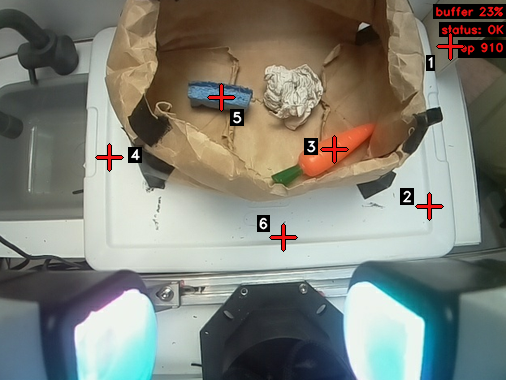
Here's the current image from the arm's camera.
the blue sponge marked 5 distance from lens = 272 millimeters
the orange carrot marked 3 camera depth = 277 millimeters
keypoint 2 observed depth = 297 millimeters
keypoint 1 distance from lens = 279 millimeters
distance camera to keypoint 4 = 296 millimeters
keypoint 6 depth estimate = 289 millimeters
